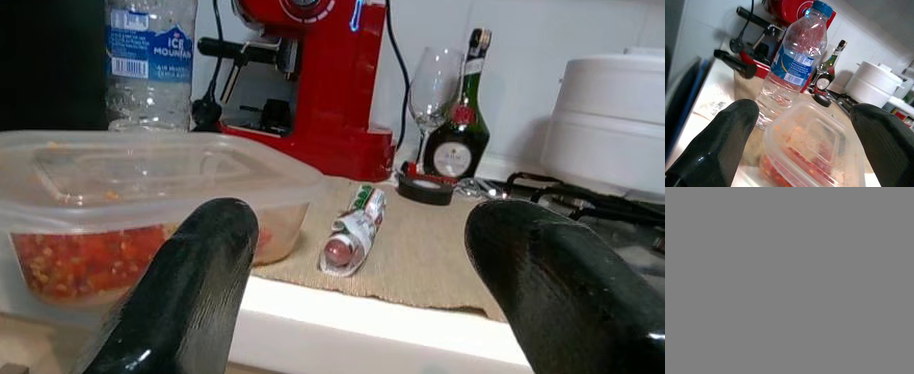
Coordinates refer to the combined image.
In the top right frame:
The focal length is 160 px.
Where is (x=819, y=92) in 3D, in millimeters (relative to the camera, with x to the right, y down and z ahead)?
(119, -7, 652)

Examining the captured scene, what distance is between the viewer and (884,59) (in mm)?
894

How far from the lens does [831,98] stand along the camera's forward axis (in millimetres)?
689

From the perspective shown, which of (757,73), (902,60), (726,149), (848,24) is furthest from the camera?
(902,60)

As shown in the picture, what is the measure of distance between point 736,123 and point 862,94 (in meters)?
0.71

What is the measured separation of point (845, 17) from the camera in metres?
0.73

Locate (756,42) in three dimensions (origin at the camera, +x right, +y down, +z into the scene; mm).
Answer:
(-118, -175, 549)

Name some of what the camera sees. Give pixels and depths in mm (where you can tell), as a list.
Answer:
- container [808,148]
- bottle [797,58]: 219 mm

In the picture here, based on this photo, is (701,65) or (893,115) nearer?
(893,115)

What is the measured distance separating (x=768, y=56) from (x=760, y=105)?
0.38m

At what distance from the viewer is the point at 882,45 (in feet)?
2.81

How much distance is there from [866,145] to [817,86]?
2.070 ft

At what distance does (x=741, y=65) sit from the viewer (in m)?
0.45

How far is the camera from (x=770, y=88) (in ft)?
0.82

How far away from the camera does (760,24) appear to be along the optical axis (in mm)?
520

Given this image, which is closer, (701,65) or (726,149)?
(726,149)

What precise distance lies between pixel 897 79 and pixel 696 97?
726mm

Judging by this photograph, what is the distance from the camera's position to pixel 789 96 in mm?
247
